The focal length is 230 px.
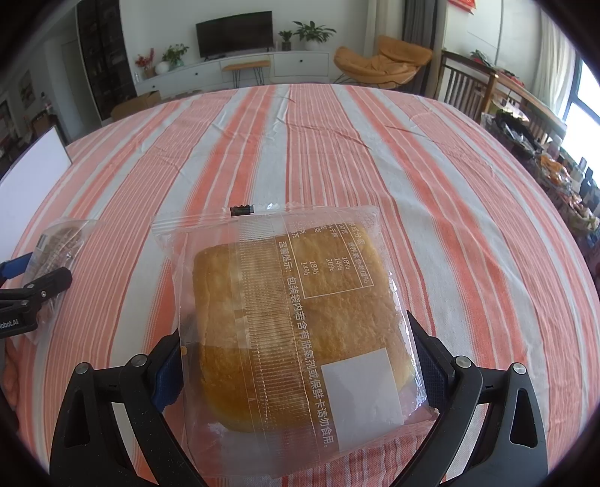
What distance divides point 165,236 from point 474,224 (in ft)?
0.794

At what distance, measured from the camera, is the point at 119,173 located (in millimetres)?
211

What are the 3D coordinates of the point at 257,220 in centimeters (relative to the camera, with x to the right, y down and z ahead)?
(-1.6, -1.1, 9.2)

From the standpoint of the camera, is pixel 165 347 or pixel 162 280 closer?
pixel 165 347

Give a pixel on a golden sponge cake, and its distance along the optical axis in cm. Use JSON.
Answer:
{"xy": [296, 322], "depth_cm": 7.1}

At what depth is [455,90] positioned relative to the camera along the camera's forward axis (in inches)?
48.13

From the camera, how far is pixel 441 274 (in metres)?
0.125

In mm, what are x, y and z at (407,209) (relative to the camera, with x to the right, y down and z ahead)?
(83, -28, 157)

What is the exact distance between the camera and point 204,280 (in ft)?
0.259

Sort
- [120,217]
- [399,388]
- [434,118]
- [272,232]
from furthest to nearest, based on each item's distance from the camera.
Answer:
1. [434,118]
2. [120,217]
3. [272,232]
4. [399,388]

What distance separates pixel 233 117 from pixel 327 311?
299 millimetres

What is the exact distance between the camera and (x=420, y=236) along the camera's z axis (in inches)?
5.67

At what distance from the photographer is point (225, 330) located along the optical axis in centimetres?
7.0

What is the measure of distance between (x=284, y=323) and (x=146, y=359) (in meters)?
0.055

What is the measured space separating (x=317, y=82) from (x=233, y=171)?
2524 millimetres

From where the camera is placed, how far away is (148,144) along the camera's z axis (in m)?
0.248

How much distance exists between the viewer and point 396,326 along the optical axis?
0.238 ft

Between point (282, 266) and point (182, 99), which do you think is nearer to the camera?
point (282, 266)
